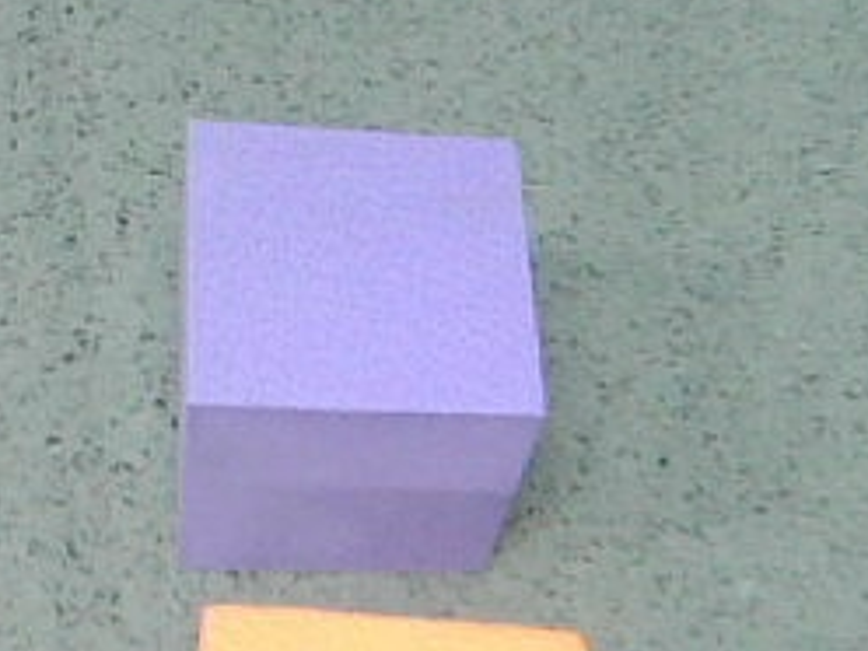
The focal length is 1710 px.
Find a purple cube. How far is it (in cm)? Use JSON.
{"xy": [362, 288], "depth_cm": 29.8}
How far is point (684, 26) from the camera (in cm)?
42.9
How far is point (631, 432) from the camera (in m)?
0.37
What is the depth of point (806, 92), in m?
0.42
